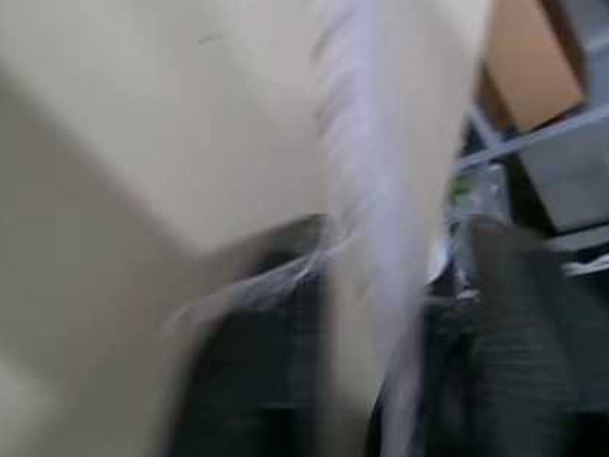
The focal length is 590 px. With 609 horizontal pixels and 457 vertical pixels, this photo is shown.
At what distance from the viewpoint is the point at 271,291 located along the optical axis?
0.079m

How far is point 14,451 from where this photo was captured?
6.2cm

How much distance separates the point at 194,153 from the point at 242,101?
0.015m

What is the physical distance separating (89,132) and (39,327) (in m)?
0.025

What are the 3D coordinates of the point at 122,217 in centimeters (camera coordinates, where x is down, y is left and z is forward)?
(-0.2, 2.3, 7.6)

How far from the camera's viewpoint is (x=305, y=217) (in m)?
0.097

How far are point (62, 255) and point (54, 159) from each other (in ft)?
0.038

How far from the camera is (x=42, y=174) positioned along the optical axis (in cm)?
6.9

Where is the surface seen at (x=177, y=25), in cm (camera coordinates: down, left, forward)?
(-3.1, 2.0, 9.0)

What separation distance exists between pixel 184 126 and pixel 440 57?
112 mm

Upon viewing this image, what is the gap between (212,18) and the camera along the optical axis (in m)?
0.096

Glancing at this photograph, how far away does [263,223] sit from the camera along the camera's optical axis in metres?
0.091

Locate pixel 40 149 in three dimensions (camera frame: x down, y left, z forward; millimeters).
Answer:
(-9, 31, 70)

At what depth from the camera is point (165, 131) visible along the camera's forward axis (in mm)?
84

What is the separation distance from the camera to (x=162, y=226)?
0.079 m

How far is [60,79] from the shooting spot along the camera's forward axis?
0.240 ft
